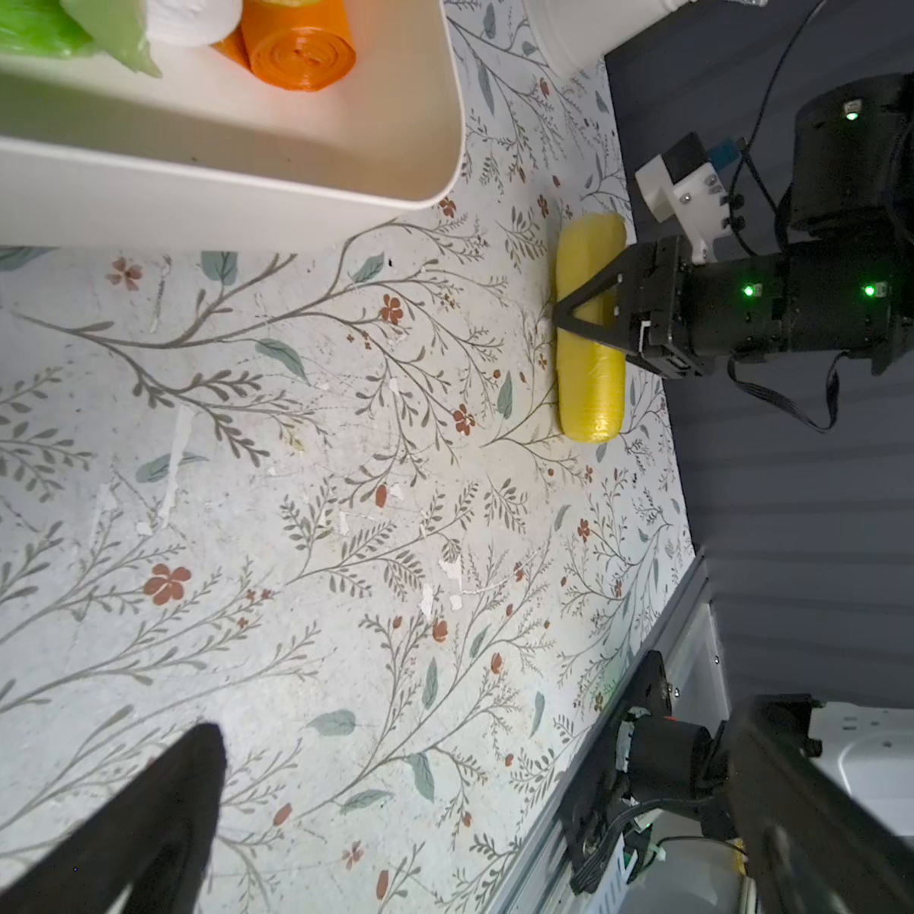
To land the fingertips on the roll seen at (289, 43), translate the gripper 74 mm to the left, 134 mm up and 191 mm forward.
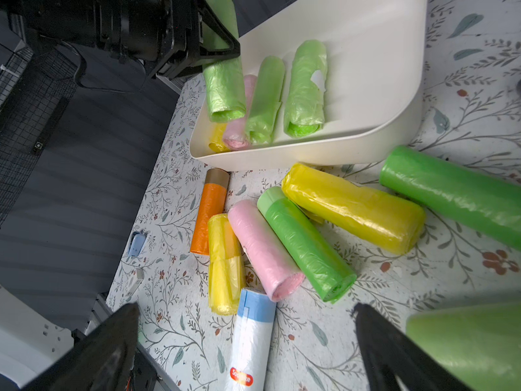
To land the fingertips on the bright green roll seen at (483, 200), translate the gripper 181 mm to the right, 6 mm up and 88 mm forward.
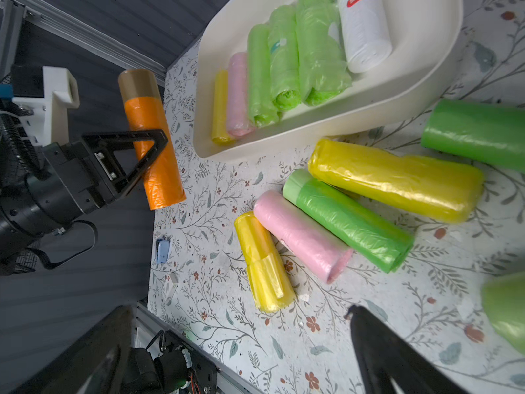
To land the fingertips on the green roll seen at (494, 138), translate the gripper 194 mm to the right, 47 mm up and 109 mm forward.
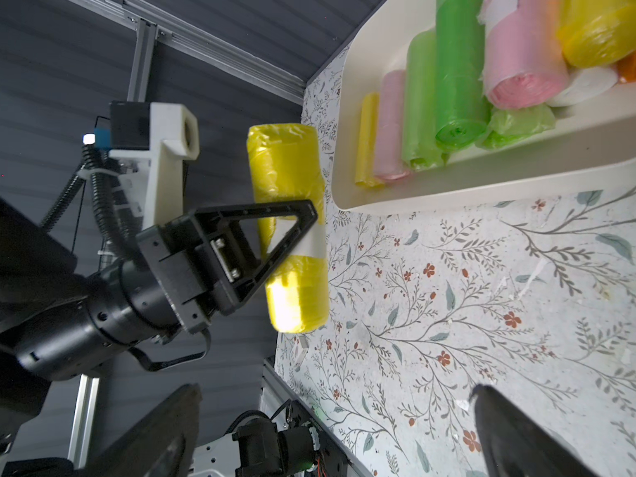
To land the fingertips on the storage box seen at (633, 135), translate the gripper 216 mm to the right, 63 mm up and 156 mm forward.
